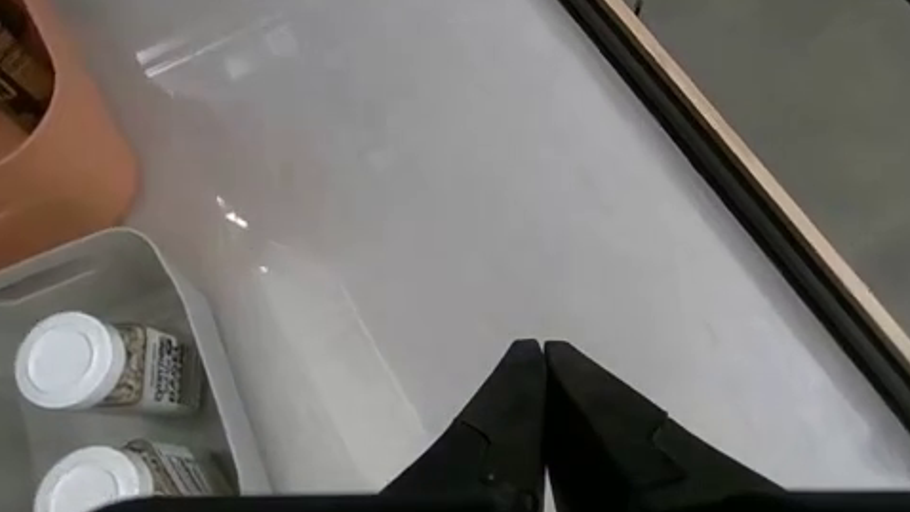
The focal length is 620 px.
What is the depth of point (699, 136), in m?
0.447
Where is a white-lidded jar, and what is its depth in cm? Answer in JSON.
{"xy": [94, 362], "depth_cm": 29.1}
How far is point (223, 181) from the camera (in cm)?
44.0
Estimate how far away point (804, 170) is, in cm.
137.8
